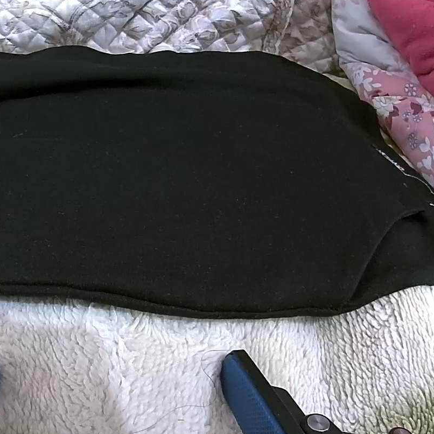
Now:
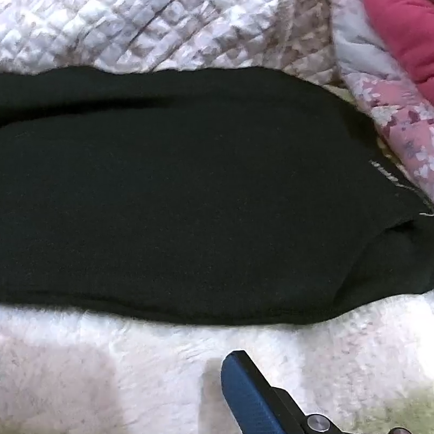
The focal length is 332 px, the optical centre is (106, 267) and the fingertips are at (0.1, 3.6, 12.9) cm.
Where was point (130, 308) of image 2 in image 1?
[140, 301]
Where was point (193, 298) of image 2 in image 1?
[194, 298]
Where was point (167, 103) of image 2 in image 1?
[165, 85]
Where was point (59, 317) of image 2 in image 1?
[60, 312]
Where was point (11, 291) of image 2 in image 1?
[6, 281]
